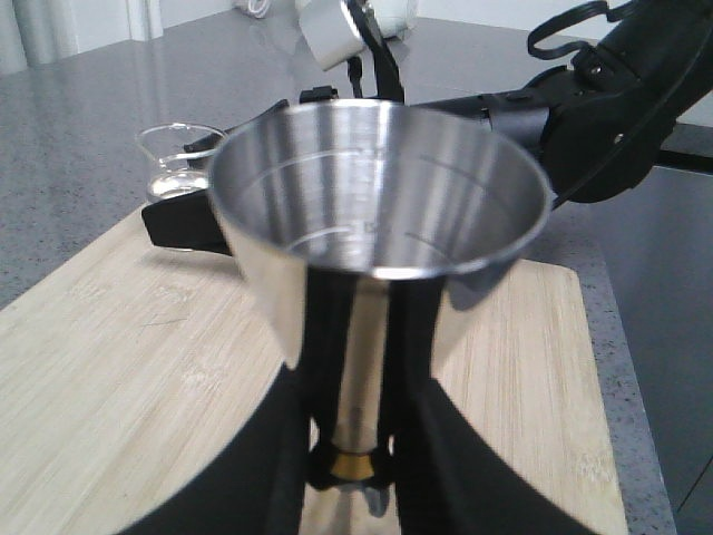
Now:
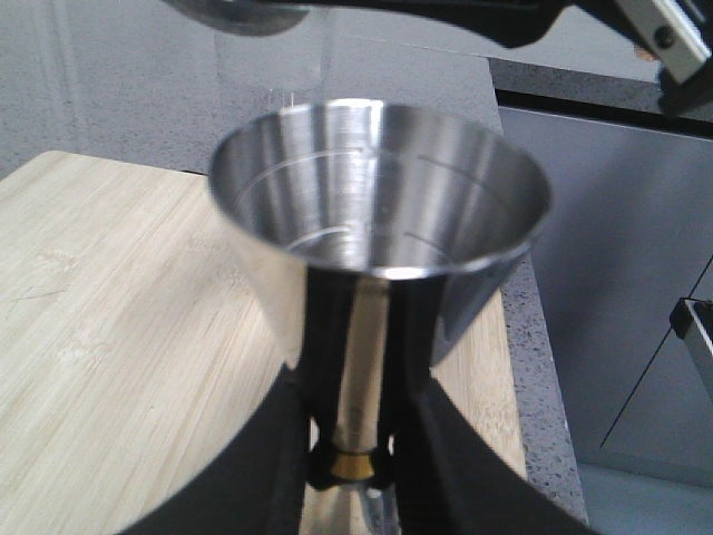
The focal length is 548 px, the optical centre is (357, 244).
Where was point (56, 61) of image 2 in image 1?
[161, 110]
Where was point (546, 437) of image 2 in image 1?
[641, 488]
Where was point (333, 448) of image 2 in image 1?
on the gripper
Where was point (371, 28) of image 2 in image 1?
[445, 78]
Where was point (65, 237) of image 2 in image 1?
[182, 270]
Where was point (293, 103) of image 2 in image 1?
hidden
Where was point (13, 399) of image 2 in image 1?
[147, 415]
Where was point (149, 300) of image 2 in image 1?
[258, 331]
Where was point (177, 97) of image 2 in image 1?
hidden
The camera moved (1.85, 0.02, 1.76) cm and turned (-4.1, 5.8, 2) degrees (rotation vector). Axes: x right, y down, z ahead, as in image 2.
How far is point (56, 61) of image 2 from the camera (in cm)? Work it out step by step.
In image 1: (161, 110)
Lens distortion: small
Without the rotation = (161, 110) rotated by (4.1, -5.8, -2) degrees = (85, 69)
Shift in x = 85 - 56 = 29 px
Pixels from centre = 85 - 357 = -272 px
Depth = (focal length * move right - pixels from centre * move ahead) / shift = (548 * 1.85 - (-272) * 1.76) / 29 = (1013.8 - (-478.72)) / 29 = 1492.52 / 29 = 51.5 cm
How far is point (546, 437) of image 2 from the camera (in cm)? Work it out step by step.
In image 1: (641, 488)
Lens distortion: small
Without the rotation = (641, 488) rotated by (4.1, -5.8, -2) degrees = (574, 424)
Shift in x = 574 - 546 = 28 px
Pixels from centre = 574 - 357 = 217 px
Depth = (focal length * move right - pixels from centre * move ahead) / shift = (548 * 1.85 - 217 * 1.76) / 28 = (1013.8 - 381.92) / 28 = 631.88 / 28 = 22.6 cm
